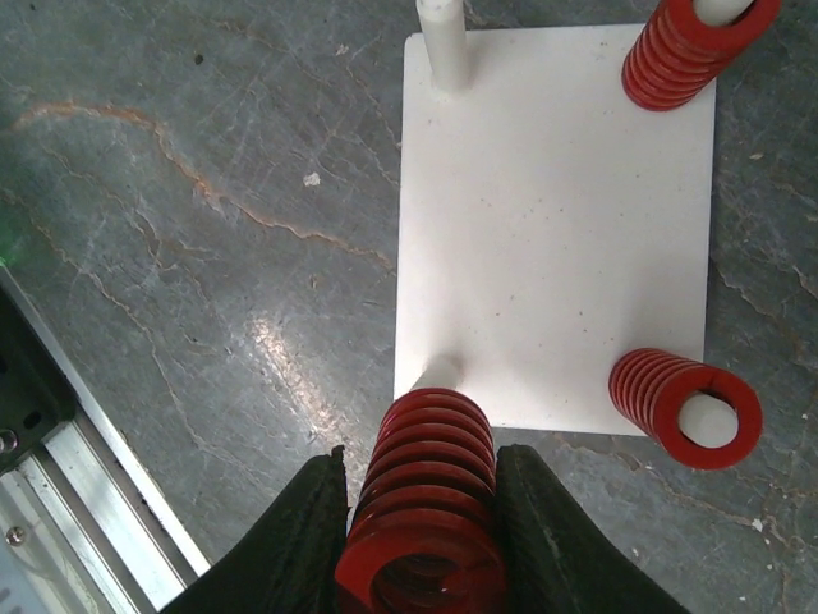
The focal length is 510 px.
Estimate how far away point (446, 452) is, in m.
0.092
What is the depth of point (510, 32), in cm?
20.0
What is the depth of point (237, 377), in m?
0.243
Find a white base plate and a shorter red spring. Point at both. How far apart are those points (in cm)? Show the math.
White base plate: at (555, 198), depth ≈ 20.0 cm
Shorter red spring: at (652, 383), depth ≈ 15.7 cm
Gap in the image plane ≈ 6.9 cm
Depth gap = 20.0 - 15.7 = 4.3 cm
Straight-line distance = √(gap in the image plane² + depth gap²) = √(6.9² + 4.3²) = 8.1 cm
